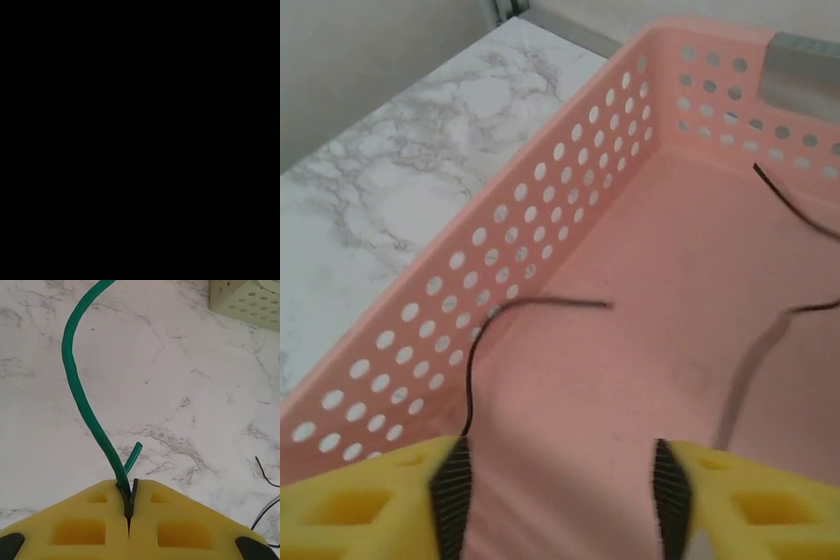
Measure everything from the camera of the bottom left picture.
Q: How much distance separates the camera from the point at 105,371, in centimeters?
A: 31.1
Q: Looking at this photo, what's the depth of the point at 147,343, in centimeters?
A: 33.3
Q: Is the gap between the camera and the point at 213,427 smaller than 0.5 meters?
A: yes
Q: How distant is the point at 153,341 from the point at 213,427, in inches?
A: 4.3
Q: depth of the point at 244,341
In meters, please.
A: 0.384
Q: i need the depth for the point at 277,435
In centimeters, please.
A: 38.2
